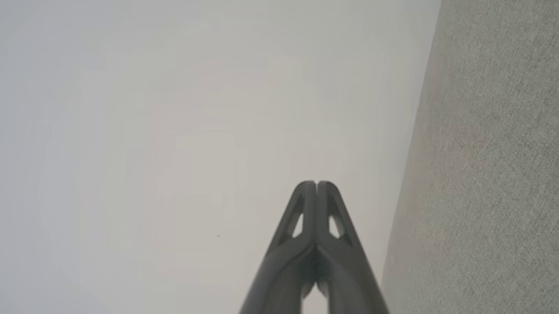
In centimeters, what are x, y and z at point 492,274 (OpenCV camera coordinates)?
(13.7, 7.6, 21.8)

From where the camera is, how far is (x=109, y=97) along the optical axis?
54.1 centimetres

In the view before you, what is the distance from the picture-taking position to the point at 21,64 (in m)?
0.52

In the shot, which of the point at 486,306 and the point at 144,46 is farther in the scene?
the point at 144,46

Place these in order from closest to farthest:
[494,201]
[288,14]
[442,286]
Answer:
[494,201], [442,286], [288,14]

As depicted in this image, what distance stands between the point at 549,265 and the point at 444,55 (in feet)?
0.64

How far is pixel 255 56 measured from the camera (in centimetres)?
51.0

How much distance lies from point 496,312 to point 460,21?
213 mm

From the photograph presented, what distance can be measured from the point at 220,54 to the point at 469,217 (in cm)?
39.5

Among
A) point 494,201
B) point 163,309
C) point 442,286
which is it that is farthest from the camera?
point 163,309

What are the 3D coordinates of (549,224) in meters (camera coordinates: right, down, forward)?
(0.135, 0.035, 0.165)

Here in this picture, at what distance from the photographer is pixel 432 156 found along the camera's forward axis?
32.2cm

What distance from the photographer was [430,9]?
0.48 metres

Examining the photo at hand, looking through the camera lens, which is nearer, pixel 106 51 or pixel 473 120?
pixel 473 120

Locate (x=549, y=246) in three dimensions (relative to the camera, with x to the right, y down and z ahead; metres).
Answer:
(0.135, 0.045, 0.165)

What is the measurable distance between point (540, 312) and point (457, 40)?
0.656 ft

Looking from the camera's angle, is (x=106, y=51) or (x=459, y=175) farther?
(x=106, y=51)

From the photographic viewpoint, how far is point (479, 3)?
0.23 m

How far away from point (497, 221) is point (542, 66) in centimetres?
9.8

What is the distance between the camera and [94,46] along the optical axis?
504 millimetres

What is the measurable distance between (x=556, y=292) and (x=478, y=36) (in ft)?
0.55

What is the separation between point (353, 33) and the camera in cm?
49.3

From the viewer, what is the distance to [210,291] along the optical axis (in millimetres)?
730
